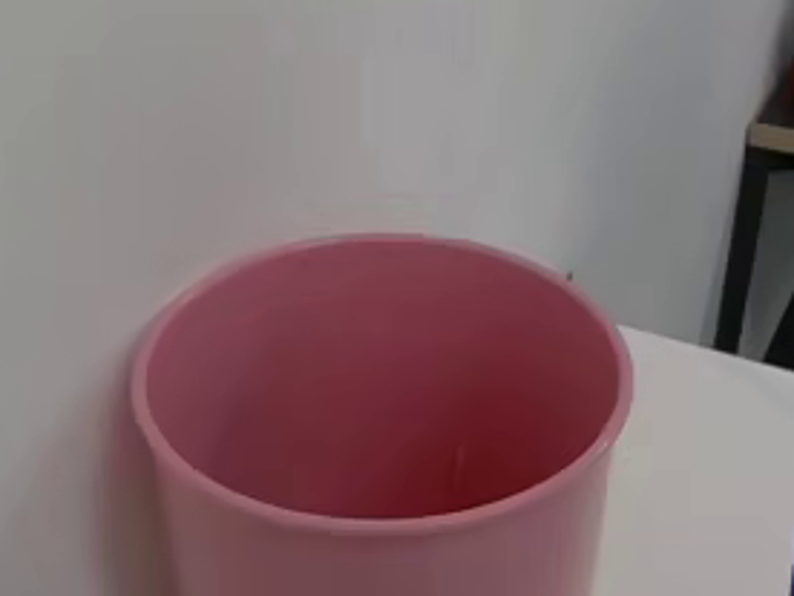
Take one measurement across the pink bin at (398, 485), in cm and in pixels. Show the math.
Actual span ≈ 13.9 cm
Edge pixels: (166, 508), (597, 531)
Apparent span = √((597 − 166)² + (531 − 508)²) = 432 px
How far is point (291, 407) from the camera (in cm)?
47.9
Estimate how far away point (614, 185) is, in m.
0.903
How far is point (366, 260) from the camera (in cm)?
45.6
